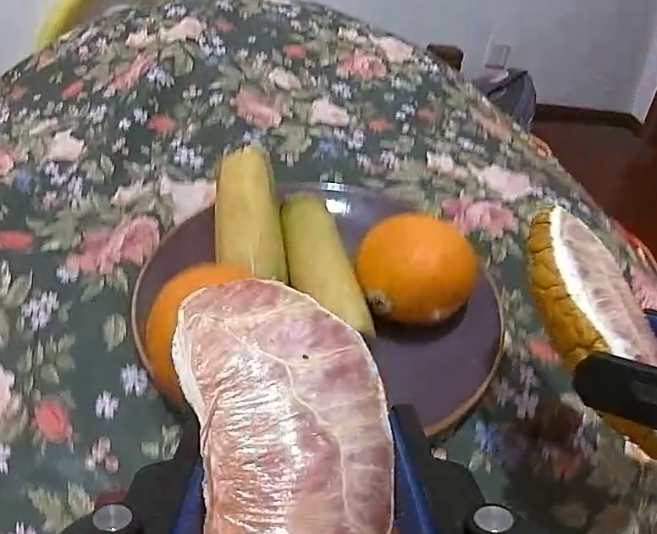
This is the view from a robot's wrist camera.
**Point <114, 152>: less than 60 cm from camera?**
Yep.

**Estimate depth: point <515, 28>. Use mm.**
About 1616 mm.

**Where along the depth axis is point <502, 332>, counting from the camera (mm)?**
Close to 254 mm.

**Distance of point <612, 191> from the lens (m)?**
That's 1.659 m.

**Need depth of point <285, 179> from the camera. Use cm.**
Close to 38.3 cm.

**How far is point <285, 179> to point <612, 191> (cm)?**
It's about 166.5 cm.

